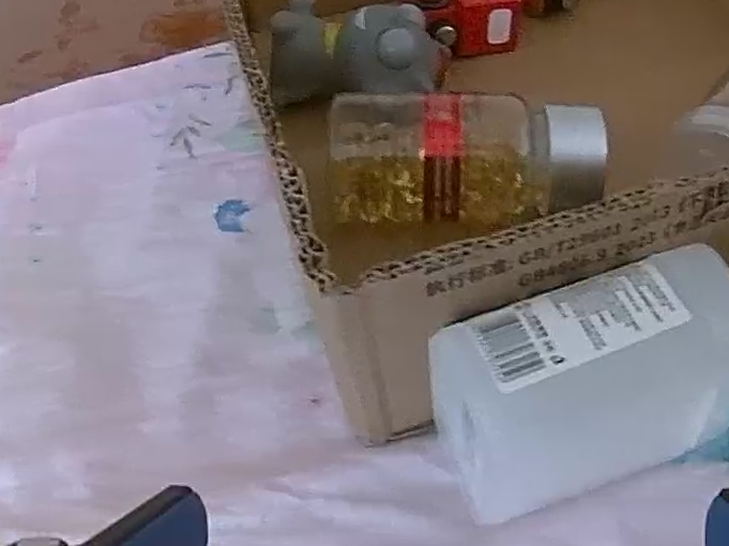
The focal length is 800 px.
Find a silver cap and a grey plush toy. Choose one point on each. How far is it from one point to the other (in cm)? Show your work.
Silver cap: pixel (575, 131), depth: about 25.7 cm
Grey plush toy: pixel (379, 49), depth: about 30.0 cm
Difference in the image plane: about 8.1 cm
Depth difference = 30.0 - 25.7 = 4.3 cm
Total distance = sqrt(difference in the image plane^2 + depth difference^2) = sqrt(8.1^2 + 4.3^2) = 9.2 cm
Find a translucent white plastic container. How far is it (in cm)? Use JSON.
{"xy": [563, 392], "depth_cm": 19.1}
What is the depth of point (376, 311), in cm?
19.7
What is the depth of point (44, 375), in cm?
25.8
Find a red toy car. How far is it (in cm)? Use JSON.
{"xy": [468, 5], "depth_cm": 33.8}
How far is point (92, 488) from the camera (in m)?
0.23
